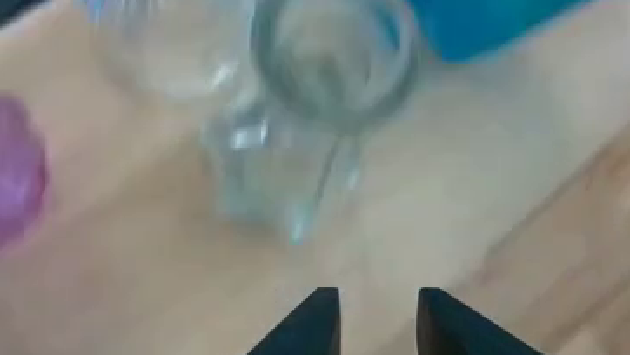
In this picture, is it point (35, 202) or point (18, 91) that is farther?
point (18, 91)

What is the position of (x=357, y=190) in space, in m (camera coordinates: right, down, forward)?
(0.019, 0.006, 0.244)

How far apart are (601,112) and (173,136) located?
201 millimetres

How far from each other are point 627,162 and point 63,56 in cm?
40.5

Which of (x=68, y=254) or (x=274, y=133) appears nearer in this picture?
(x=68, y=254)

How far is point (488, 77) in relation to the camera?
0.26 meters

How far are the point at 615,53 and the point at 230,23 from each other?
0.616 ft

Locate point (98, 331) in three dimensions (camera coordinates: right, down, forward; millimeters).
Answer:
(-83, 59, 215)

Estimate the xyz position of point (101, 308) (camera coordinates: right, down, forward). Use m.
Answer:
(-0.082, 0.051, 0.217)

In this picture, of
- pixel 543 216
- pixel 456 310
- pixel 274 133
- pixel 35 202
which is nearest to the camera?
pixel 456 310

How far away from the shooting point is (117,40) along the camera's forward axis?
238 millimetres

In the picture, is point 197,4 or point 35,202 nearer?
point 35,202

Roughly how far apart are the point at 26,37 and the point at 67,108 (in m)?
0.03

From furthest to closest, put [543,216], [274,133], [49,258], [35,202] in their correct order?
[543,216] → [274,133] → [49,258] → [35,202]

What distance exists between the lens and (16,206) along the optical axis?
0.19 m

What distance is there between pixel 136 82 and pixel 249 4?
59mm

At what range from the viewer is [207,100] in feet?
0.79

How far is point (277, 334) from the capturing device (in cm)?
8.1

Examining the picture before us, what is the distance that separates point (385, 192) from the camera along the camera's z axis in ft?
0.81

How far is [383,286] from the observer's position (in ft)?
0.78

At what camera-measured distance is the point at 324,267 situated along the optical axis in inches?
9.26

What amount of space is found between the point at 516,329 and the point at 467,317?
13.53 inches

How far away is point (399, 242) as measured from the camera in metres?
0.24
